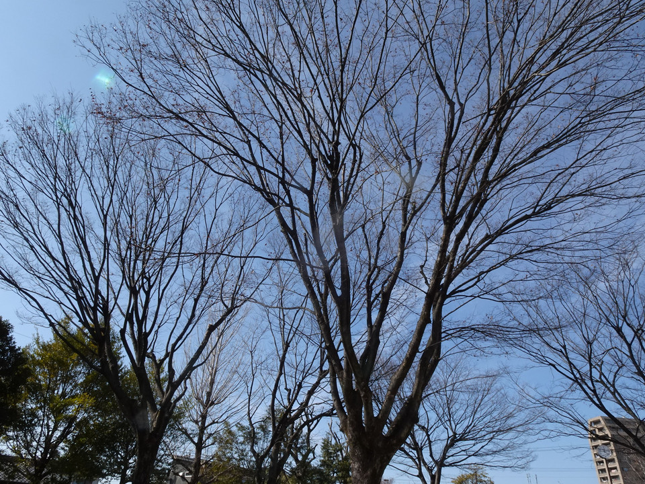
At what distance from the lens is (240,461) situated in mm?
16688

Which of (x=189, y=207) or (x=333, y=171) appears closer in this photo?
(x=333, y=171)

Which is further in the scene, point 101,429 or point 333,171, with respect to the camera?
point 101,429

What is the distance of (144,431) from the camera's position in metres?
6.45

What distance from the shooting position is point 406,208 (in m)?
5.21

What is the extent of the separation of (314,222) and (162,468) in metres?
19.5

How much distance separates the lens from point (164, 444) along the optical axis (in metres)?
19.1

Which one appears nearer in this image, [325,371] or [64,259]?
[64,259]

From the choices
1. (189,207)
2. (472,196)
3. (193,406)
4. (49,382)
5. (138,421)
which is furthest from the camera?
(49,382)

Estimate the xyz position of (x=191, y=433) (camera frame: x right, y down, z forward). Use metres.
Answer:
(-4.67, 6.86, 14.19)

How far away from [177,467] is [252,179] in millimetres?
24375

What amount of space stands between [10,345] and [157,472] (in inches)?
374

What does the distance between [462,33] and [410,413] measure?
4.46 meters

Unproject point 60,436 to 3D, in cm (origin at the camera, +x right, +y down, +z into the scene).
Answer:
(-1095, 814, 1661)

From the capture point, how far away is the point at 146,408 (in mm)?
6750

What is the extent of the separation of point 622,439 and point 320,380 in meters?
11.5

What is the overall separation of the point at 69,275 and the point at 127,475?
52.7ft

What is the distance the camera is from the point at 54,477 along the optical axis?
51.5ft

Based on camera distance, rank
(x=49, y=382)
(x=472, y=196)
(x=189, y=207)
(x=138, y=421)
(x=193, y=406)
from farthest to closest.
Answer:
(x=49, y=382)
(x=193, y=406)
(x=189, y=207)
(x=138, y=421)
(x=472, y=196)

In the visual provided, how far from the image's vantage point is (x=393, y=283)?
4.71 meters

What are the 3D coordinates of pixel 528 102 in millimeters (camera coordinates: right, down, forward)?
(2312, -1565, 4457)

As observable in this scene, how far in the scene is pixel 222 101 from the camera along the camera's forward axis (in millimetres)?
4566

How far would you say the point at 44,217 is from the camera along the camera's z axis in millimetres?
6812
